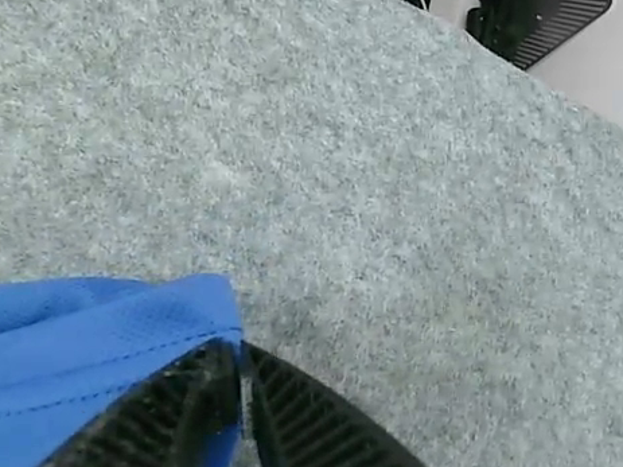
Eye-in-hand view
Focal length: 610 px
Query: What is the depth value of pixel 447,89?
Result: About 26.1 cm
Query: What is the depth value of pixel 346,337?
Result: About 21.5 cm
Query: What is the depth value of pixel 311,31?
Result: About 24.8 cm
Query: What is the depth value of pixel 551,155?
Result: About 26.8 cm
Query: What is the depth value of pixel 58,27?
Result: About 21.5 cm
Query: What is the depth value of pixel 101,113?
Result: About 21.3 cm
